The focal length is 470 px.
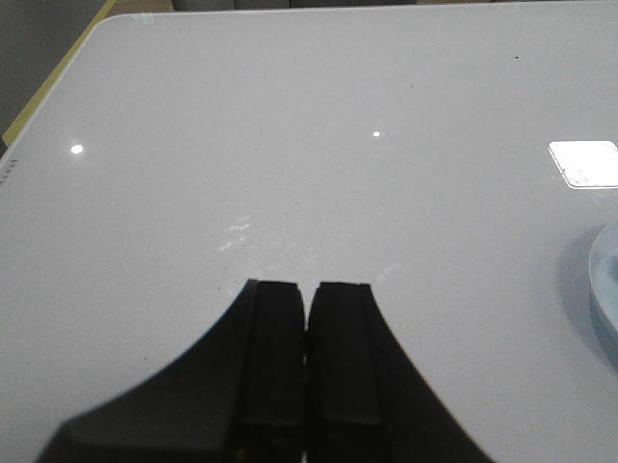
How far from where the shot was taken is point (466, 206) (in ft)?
1.476

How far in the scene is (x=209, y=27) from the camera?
0.743 metres

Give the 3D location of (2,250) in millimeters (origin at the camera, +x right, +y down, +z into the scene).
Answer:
(-276, 36, 429)

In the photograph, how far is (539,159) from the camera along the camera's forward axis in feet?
1.626

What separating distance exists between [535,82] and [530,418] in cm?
43.8

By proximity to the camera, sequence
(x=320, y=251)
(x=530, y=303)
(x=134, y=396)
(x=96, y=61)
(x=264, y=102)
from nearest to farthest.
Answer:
(x=134, y=396) < (x=530, y=303) < (x=320, y=251) < (x=264, y=102) < (x=96, y=61)

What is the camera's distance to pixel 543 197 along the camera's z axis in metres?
0.456

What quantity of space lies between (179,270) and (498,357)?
261 millimetres

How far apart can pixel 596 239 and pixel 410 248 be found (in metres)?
0.149

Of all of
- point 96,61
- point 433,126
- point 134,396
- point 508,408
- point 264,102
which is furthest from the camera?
point 96,61

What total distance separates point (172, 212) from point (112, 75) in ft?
0.974

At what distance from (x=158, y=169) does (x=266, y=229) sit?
0.491 ft

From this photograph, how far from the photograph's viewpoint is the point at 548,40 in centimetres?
68.1

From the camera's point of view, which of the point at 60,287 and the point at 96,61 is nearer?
the point at 60,287

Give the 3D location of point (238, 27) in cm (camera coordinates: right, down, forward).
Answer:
(-11.2, -28.5, 74.2)

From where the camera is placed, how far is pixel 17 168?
1.676 ft

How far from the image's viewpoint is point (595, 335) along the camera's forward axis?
35.2cm

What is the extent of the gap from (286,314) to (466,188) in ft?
1.325

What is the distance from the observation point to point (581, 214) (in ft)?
1.439

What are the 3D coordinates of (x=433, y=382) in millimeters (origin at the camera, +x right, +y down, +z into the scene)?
(85, 120, 331)

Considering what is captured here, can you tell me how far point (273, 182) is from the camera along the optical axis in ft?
1.587

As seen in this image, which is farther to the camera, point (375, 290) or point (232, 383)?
point (375, 290)

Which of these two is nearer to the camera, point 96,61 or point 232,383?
point 232,383
